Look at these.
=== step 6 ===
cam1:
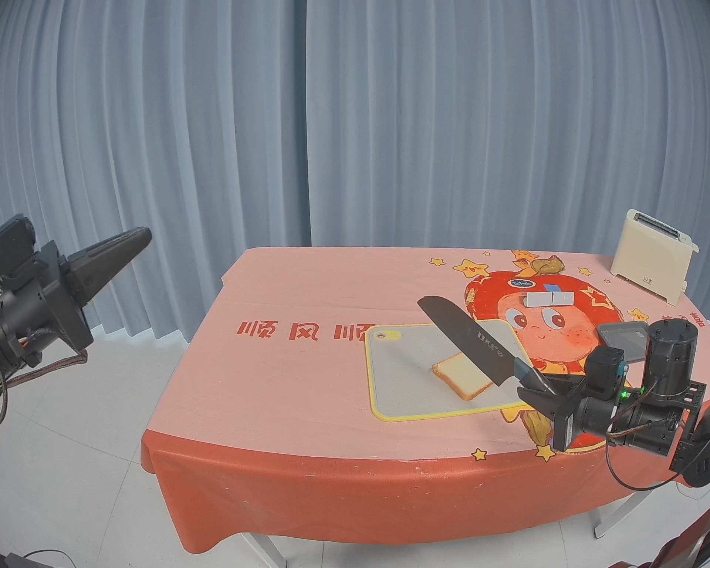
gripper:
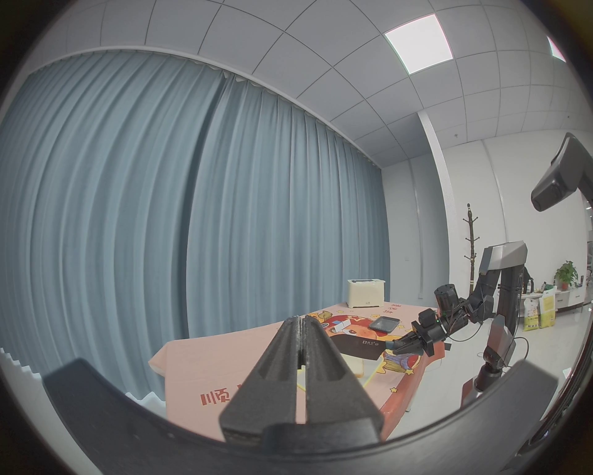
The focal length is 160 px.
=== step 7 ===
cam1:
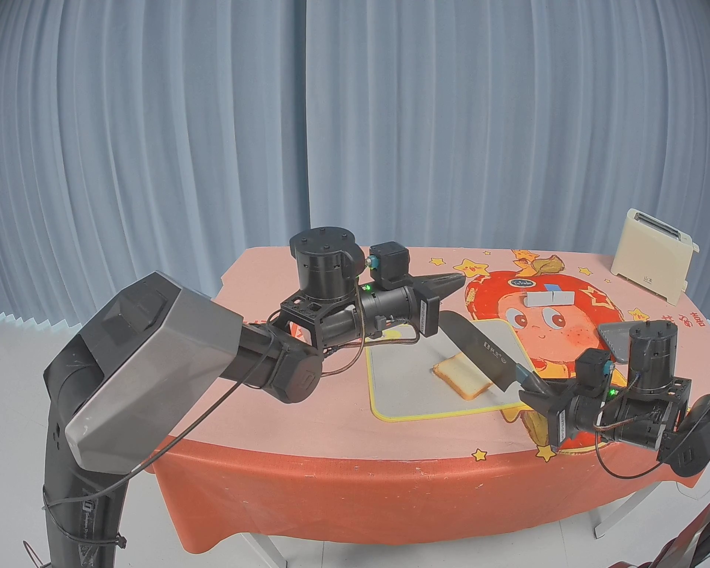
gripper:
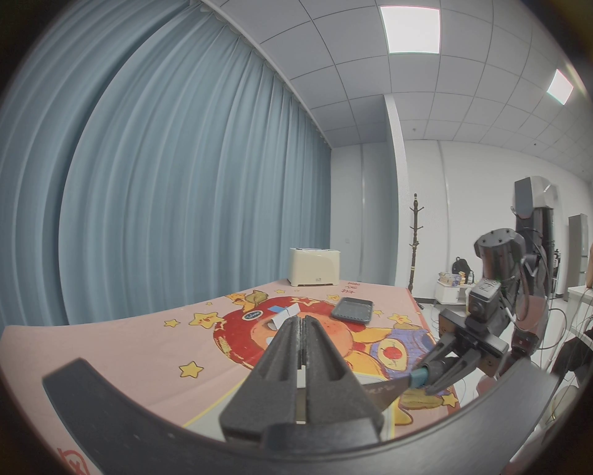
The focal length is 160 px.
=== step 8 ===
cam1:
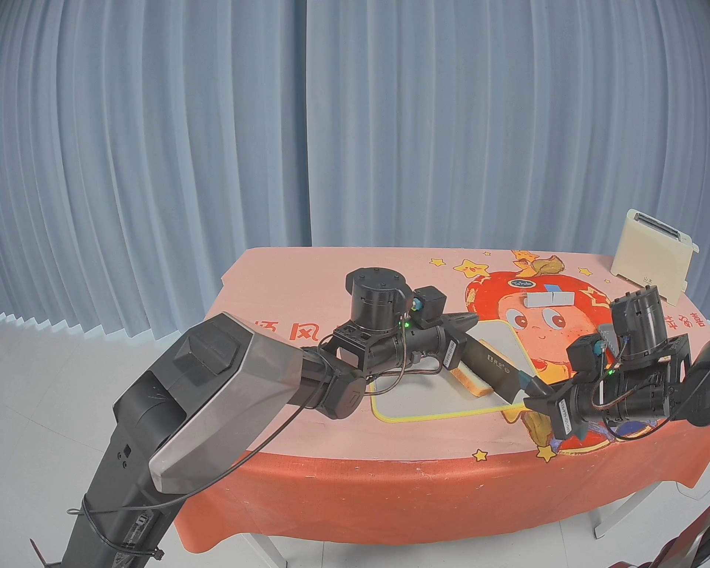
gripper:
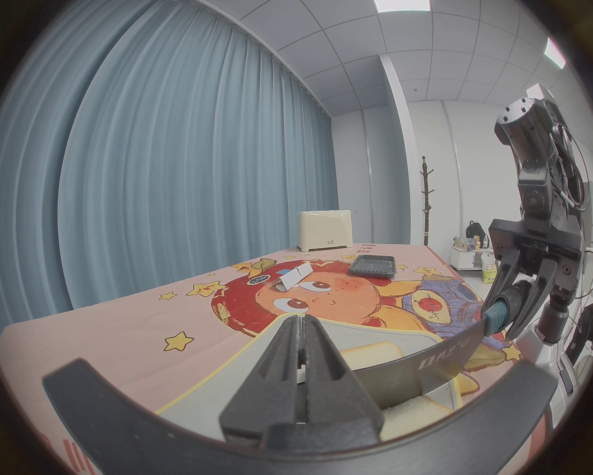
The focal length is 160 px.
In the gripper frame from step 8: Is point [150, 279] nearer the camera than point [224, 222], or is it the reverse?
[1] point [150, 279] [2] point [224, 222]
[1]
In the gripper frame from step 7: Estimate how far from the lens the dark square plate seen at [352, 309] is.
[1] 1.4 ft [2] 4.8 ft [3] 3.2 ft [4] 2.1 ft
[1]
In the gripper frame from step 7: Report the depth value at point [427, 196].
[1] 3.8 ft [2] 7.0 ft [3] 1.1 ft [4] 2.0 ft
[2]
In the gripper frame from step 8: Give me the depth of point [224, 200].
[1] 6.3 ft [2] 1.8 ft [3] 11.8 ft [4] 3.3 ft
[4]
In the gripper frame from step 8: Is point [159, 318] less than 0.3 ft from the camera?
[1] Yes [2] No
[2]
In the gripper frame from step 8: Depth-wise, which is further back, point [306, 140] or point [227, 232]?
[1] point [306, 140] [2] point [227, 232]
[1]
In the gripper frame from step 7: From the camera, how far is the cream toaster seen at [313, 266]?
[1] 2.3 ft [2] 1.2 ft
[1]
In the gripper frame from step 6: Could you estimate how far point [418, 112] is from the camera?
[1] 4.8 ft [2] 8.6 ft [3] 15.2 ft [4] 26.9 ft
[1]
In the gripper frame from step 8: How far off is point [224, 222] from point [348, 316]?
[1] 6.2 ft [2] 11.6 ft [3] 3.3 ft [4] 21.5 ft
[3]
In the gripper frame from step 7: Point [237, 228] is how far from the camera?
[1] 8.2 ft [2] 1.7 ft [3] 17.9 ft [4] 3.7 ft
[4]
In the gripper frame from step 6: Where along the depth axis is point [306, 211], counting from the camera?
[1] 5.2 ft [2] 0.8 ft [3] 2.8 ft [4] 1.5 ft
[1]
